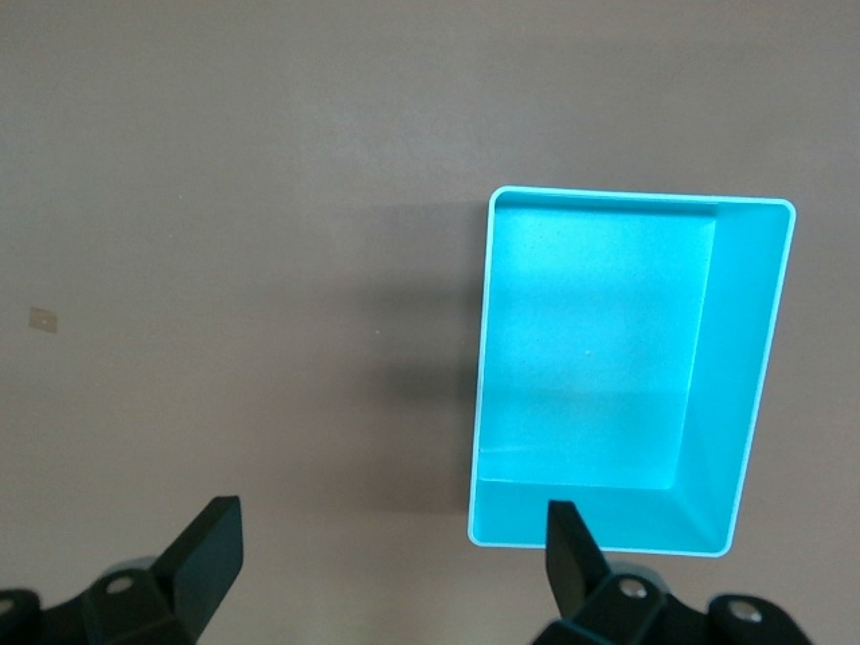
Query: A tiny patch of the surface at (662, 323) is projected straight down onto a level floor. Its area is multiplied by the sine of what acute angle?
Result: 89°
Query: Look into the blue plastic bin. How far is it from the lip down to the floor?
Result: 98 mm
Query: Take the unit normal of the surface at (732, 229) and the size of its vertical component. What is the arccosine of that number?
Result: 87°
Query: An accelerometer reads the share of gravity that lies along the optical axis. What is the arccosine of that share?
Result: 13°
